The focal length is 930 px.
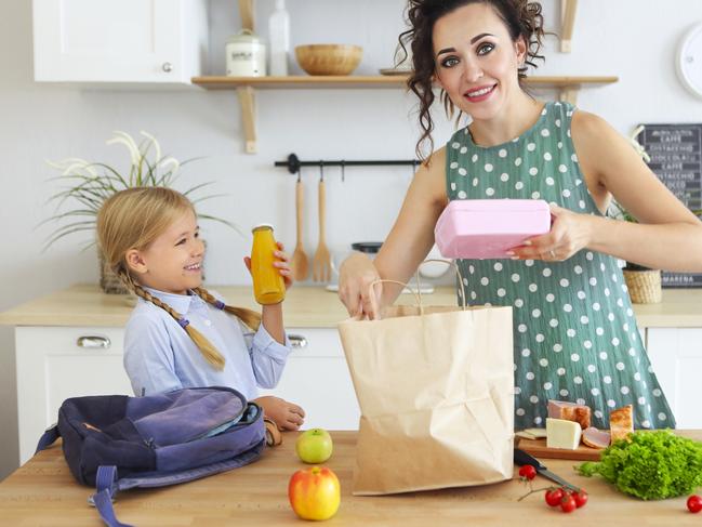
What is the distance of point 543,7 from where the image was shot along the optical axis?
3.18 m

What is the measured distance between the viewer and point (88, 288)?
3.22m

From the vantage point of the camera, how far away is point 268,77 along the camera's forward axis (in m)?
2.98

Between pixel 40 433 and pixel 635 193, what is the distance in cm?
196

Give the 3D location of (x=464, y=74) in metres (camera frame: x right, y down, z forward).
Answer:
(0.20, -0.34, 1.65)

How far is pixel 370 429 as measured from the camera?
1.29 metres

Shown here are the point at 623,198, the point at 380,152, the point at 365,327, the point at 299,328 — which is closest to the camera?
the point at 365,327

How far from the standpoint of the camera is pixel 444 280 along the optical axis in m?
3.29

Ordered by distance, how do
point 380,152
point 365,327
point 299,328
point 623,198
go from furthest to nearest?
point 380,152 → point 299,328 → point 623,198 → point 365,327

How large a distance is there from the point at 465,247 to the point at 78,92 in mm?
2256

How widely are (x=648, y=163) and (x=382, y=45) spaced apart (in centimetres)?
101

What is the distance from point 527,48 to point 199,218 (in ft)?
5.76

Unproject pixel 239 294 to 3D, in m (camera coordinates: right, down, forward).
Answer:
(-0.37, 0.10, 3.08)

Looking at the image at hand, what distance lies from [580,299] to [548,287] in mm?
61

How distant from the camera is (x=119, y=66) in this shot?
289 cm

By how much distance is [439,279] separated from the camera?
10.8 feet

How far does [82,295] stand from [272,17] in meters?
1.12

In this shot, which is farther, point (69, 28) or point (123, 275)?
point (69, 28)

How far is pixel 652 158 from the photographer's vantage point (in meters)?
3.22

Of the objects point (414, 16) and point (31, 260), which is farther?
point (31, 260)

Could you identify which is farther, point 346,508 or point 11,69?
point 11,69

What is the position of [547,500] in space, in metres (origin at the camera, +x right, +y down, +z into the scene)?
(0.27, 0.32, 1.26)

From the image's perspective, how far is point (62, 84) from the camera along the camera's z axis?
3111mm
